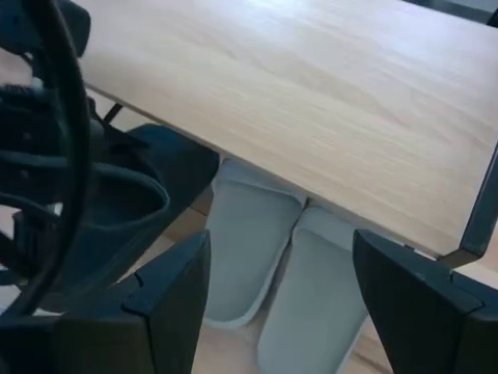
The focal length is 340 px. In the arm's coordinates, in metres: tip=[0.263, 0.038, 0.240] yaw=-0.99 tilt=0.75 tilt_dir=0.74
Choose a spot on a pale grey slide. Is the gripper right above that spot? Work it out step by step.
Pale grey slide: at (319, 313)
Going straight down, the gripper lands at: (304, 294)
Gap right in the picture ≈ 0.012 m
Gap up in the picture ≈ -0.016 m
Picture right, in the arm's axes = (cos(yaw), sin(yaw)) = (cos(-0.99), sin(-0.99)) = (0.549, -0.836)
Picture up, in the arm's axes = (-sin(yaw), cos(yaw)) = (0.836, 0.549)
Move = gap right · picture right + gap up · picture up = 0.012 · (0.549, -0.836) + (-0.016) · (0.836, 0.549) = (-0.007, -0.019) m
Target = tip + move = (0.263, 0.038) + (-0.007, -0.019) = (0.256, 0.019) m
Length of the move = √((-0.007)² + (-0.019)²) = 0.02025 m
Lined up (within 0.02 m)? 0.02025 ≥ 0.02, so no
